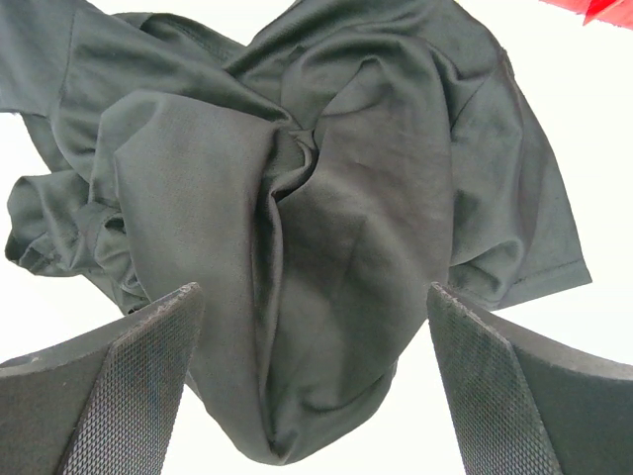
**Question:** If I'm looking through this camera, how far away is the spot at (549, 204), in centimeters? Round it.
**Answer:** Roughly 25 centimeters.

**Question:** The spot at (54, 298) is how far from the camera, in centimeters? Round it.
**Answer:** Roughly 28 centimeters.

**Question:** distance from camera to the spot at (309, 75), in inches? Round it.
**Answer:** Roughly 9 inches.

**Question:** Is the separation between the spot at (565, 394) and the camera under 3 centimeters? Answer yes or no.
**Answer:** No.

